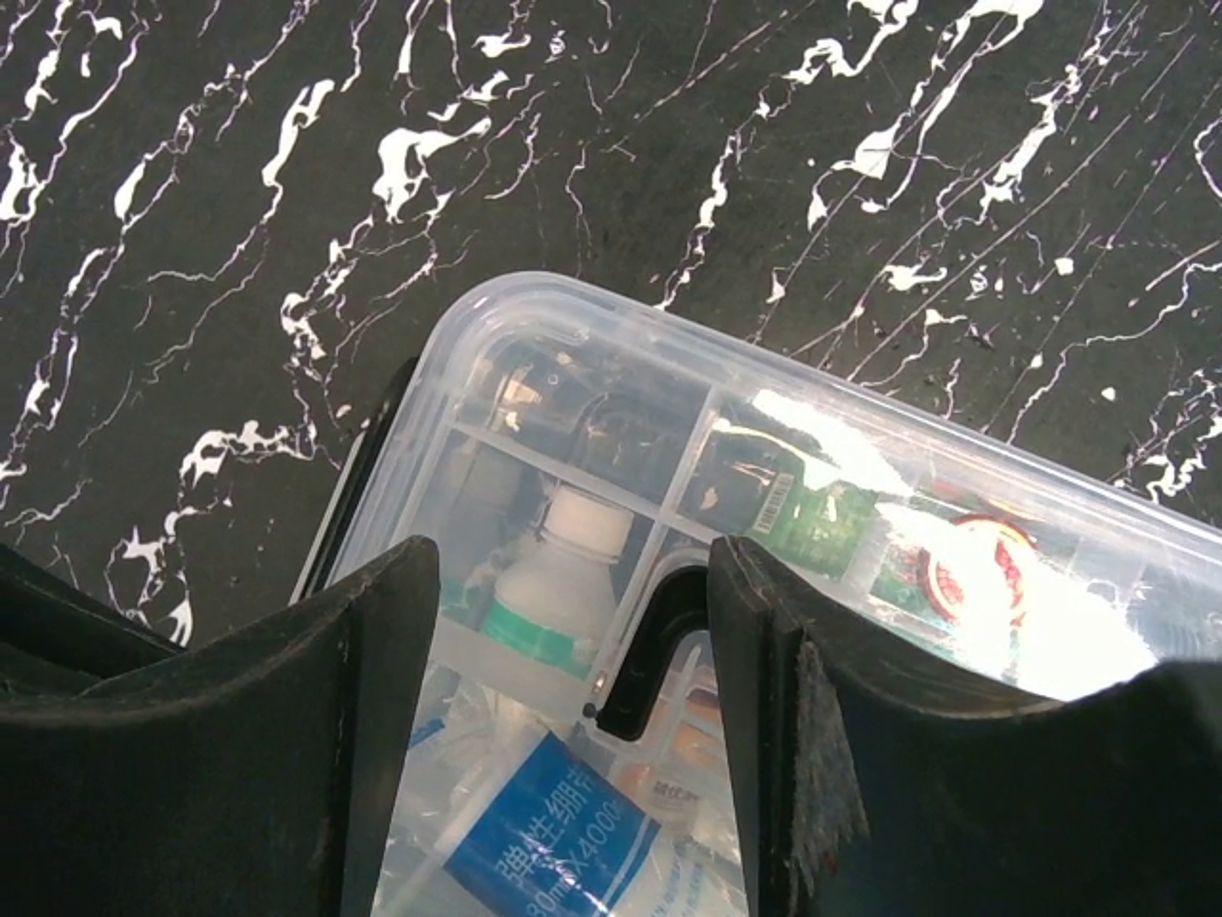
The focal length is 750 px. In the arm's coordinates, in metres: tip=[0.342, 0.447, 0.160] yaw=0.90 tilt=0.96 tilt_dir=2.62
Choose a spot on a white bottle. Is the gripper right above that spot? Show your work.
White bottle: at (554, 606)
Spot straight below the gripper: (584, 547)
Gap right in the picture: about -0.007 m
Gap up in the picture: about -0.013 m
Picture right, in the arm's axes = (cos(yaw), sin(yaw)) = (cos(0.90), sin(0.90)) = (0.622, 0.783)
Picture up, in the arm's axes = (-sin(yaw), cos(yaw)) = (-0.783, 0.622)
Move = gap right * picture right + gap up * picture up = -0.007 * (0.622, 0.783) + (-0.013) * (-0.783, 0.622) = (0.006, -0.014) m
Target = tip + move = (0.342, 0.447) + (0.006, -0.014) = (0.348, 0.433) m
Length of the move = sqrt(0.006^2 + (-0.014)^2) = 0.015 m
Lined up (within 0.02 m)? 0.015 < 0.02, so yes
